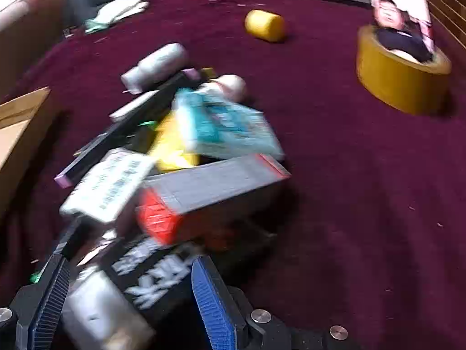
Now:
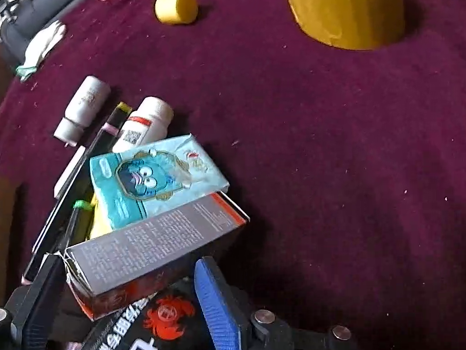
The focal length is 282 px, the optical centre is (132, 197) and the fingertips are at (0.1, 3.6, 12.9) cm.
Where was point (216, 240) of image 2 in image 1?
[264, 187]
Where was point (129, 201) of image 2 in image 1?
[212, 126]
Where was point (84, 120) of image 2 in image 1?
[157, 75]
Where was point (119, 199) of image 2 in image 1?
[204, 122]
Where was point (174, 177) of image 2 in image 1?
[245, 129]
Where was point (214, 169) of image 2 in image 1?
[273, 139]
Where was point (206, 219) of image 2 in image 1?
[257, 172]
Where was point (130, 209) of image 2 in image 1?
[211, 132]
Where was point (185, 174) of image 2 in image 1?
[253, 132]
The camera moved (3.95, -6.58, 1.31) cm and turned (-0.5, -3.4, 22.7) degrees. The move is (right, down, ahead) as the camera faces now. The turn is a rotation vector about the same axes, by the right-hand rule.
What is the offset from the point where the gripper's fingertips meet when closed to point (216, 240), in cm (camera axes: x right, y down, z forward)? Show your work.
In image 1: (264, 187)
Lens distortion: too large to triangulate
Estimated depth ≈ 13.0 cm
Right of the camera ≈ 4.0 cm
Down from the camera ≈ 2.1 cm
From the fingertips = (right, down, depth) − fingertips = (4.0, 2.1, 13.0) − (0.1, 3.6, 12.9) = (3.9, -1.5, 0.1) cm
Between the fingers? maybe
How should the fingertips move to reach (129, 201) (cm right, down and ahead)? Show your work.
In image 1: (212, 126)
Lens distortion: small
Without the rotation = (212, 126) rotated by (0.5, 3.4, -22.7) degrees = (195, 93)
Disparity in y = 93 − 201 = -108 px
Pixels from centre = 93 − 197 = -104 px
Depth = (focal length × move down − pixels from centre × move ahead) ÷ disparity = (282 × (-6.58) − (-104) × 1.31) ÷ (-108) = (-1855.56 − (-136.24)) ÷ (-108) = -1719.32 ÷ (-108) = 15.9 cm
Right of the camera = (x − centre x) × depth ÷ focal length = (129 − 132) × 15.9 ÷ 282 = -0.2 cm
Down from the camera = (y − centre y) × depth ÷ focal length = (201 − 197) × 15.9 ÷ 282 = 0.2 cm
From the fingertips = (right, down, depth) − fingertips = (-0.2, 0.2, 15.9) − (0.1, 3.6, 12.9) = (-0.3, -3.4, 3.0) cm
Between the fingers? no
